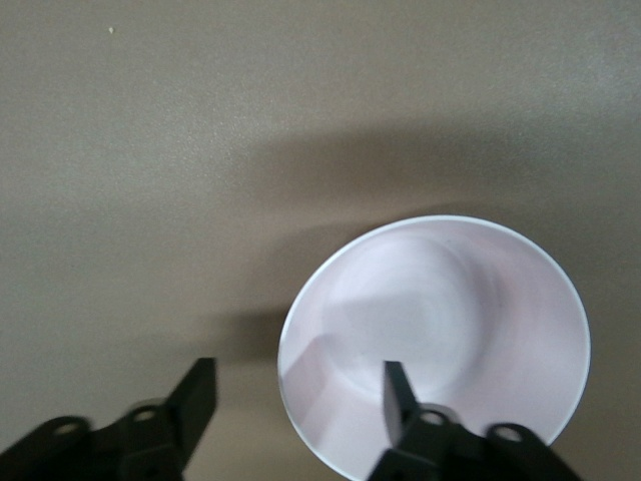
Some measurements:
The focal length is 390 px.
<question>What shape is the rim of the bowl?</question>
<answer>Round, roughly circular</answer>
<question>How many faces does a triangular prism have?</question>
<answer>Five faces</answer>
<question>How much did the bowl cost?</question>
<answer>The photo doesn't show the bowl's price, so I can't tell.</answer>
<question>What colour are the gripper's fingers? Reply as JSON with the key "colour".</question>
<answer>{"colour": "black"}</answer>
<question>Move the end effector until it points at the pink bowl at [441, 321] — how far in each direction, sideways and vertical? No need to be exact. Reply in plain English.</question>
<answer>Depth aside, aligning with the pink bowl at [441, 321] needs a move of 0.07 meters right and 0.02 meters up.</answer>
